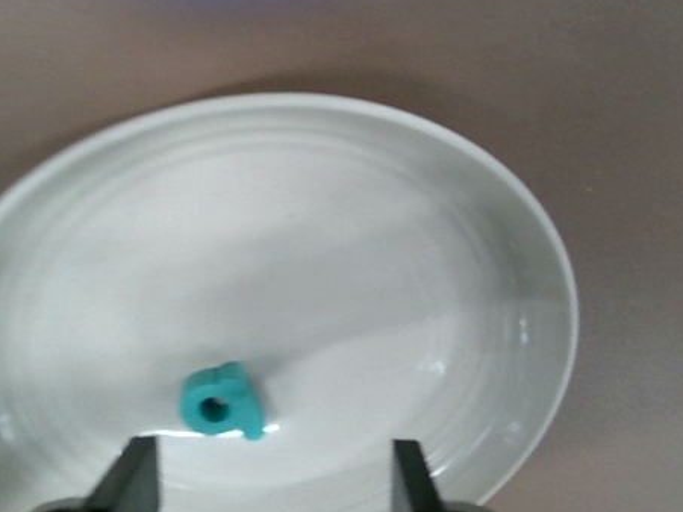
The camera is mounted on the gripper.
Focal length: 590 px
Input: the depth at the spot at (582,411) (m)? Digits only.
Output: 0.250
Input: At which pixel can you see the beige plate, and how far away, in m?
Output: (285,237), 0.177 m
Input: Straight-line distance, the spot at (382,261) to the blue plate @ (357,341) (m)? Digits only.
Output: no blue plate in view
